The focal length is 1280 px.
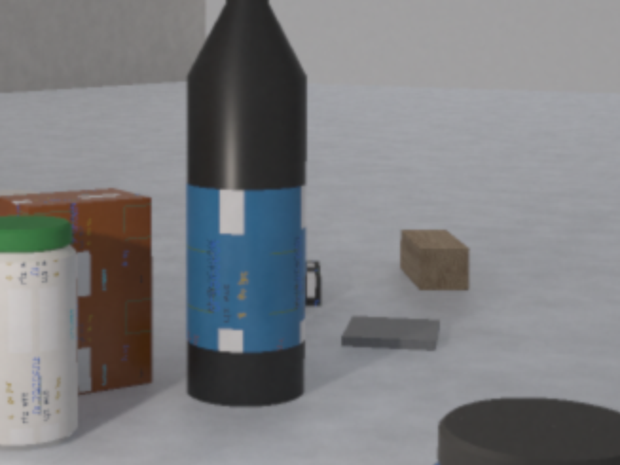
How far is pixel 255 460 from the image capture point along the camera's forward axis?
2.655 ft

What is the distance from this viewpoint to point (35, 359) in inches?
31.73

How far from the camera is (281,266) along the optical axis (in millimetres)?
911

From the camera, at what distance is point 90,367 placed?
0.942 m

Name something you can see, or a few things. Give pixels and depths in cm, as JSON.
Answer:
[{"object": "bottle", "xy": [245, 205], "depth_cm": 89.5}]

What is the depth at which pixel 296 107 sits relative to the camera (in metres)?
0.903

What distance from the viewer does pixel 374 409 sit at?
3.017 feet

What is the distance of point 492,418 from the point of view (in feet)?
1.490
